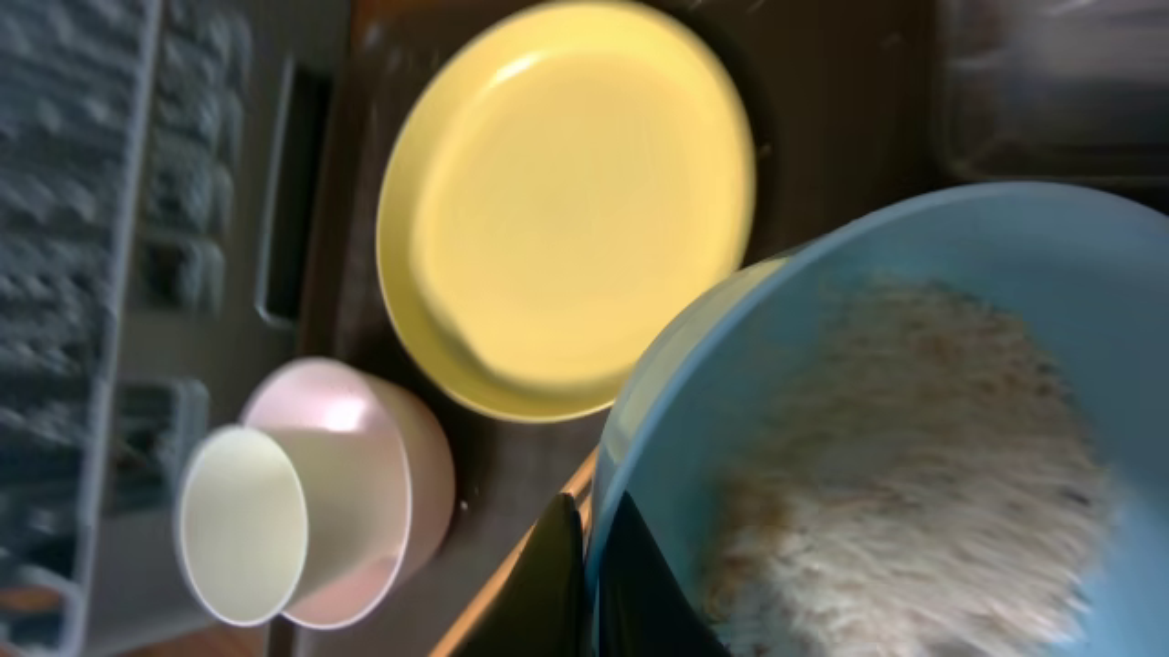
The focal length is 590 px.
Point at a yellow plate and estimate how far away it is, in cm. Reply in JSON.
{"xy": [570, 183], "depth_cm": 27.1}
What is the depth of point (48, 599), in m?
0.292
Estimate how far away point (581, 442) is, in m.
0.260
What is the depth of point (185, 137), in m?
0.285
